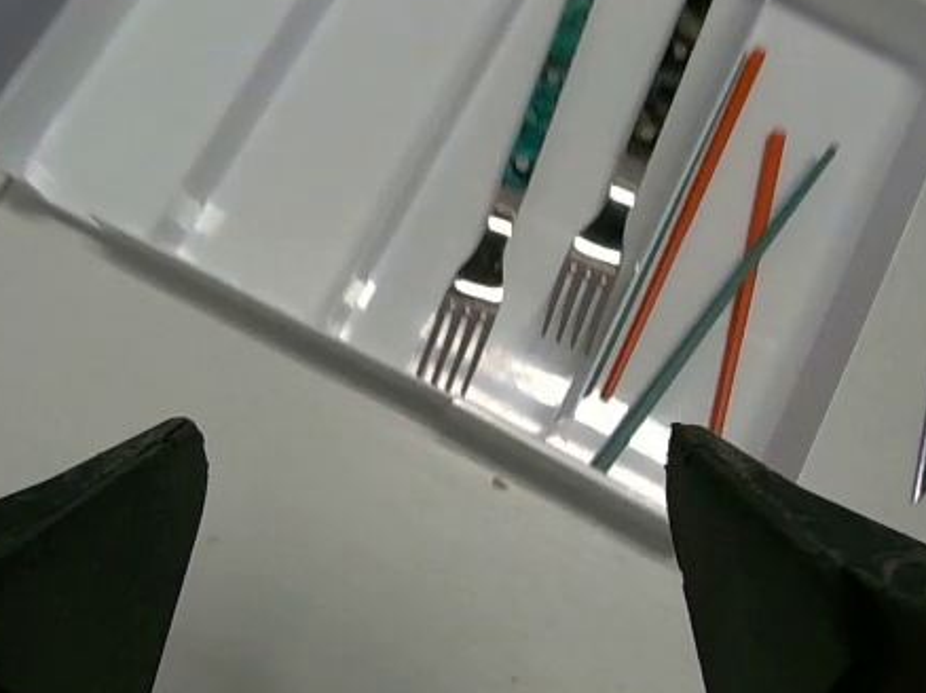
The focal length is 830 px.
Considering the white plastic divided tray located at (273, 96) and the teal chopstick located at (650, 400), the one nearest the gripper tips turns out to be the teal chopstick.
Measured along the approach axis, the fingertips are short of the fork located at (470, 305) by 162 millimetres.
